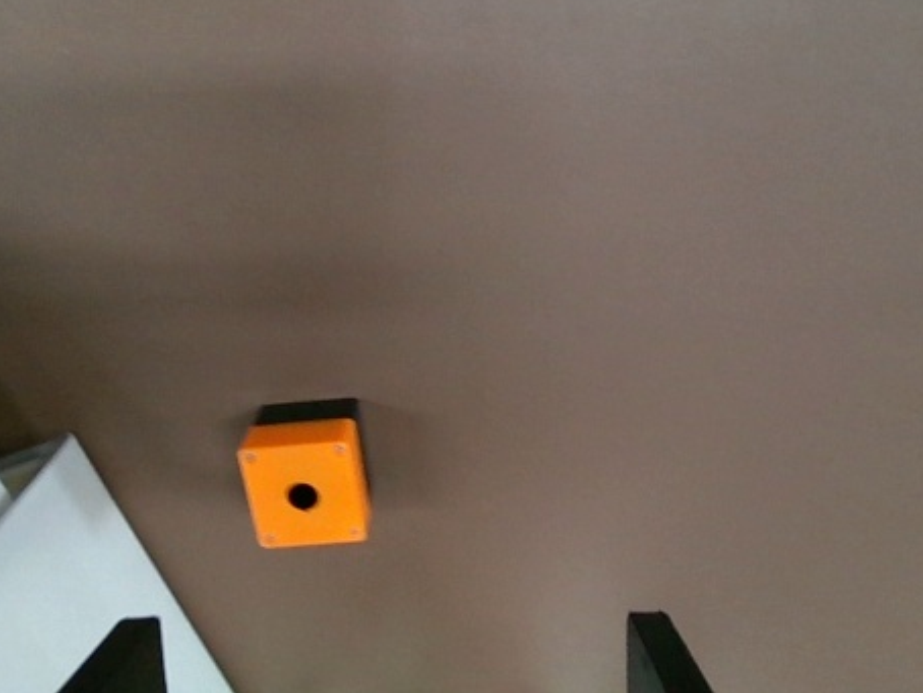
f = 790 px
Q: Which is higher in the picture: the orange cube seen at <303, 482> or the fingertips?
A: the orange cube seen at <303, 482>
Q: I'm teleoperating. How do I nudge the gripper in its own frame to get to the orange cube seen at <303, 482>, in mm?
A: left by 83; down by 78; forward by 361
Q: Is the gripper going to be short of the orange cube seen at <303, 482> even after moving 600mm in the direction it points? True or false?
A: false
